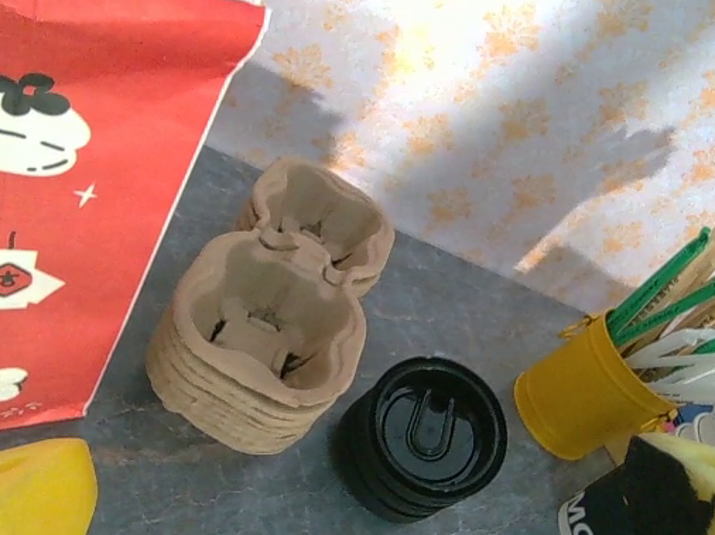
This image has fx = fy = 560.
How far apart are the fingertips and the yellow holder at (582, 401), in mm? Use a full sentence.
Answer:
The yellow holder at (582, 401) sits 435mm from the gripper's fingertips.
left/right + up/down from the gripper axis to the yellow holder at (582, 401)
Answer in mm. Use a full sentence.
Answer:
The alignment correction needed for the yellow holder at (582, 401) in the end effector's frame is 194mm to the right and 242mm down.
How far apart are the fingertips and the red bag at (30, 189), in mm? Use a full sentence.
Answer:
The red bag at (30, 189) sits 147mm from the gripper's fingertips.
